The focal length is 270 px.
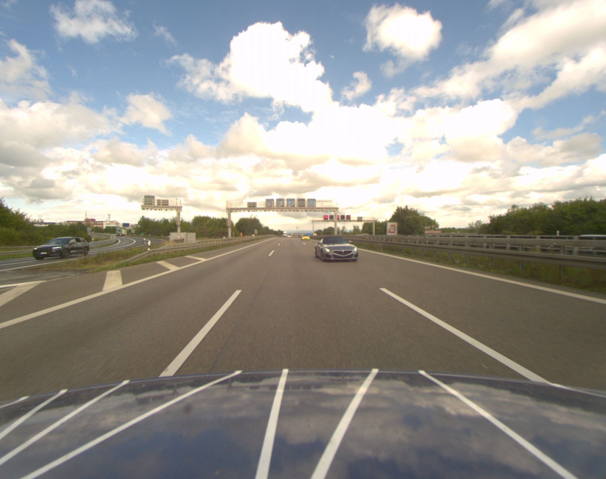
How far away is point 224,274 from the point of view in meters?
11.0

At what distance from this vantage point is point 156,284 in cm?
909

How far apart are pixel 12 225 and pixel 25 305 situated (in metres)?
72.2

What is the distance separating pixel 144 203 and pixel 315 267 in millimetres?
38304

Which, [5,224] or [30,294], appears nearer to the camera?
[30,294]

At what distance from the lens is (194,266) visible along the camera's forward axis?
46.9ft

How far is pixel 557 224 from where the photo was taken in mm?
56635

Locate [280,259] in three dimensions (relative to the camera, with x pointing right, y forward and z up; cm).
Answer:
(-151, 1673, -126)

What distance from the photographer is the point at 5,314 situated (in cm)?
575

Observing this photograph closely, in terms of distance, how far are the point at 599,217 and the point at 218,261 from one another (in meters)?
62.1

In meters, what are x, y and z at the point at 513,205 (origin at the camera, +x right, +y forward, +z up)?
(59.84, 80.21, 9.80)

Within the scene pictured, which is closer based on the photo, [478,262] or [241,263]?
[478,262]

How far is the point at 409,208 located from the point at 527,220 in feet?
85.1

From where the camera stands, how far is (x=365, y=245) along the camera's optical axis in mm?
28287

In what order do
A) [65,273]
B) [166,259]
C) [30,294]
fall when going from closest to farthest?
[30,294], [65,273], [166,259]

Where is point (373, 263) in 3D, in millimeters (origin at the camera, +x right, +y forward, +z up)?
(3641, 14277, -1228)

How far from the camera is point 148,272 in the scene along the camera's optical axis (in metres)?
12.4

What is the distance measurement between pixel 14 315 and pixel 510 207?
10022cm

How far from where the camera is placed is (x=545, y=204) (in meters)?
71.9

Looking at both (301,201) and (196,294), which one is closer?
(196,294)

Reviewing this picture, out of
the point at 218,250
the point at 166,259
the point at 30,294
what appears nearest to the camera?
the point at 30,294

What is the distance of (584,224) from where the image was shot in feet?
172

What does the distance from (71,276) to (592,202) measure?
76.7 meters
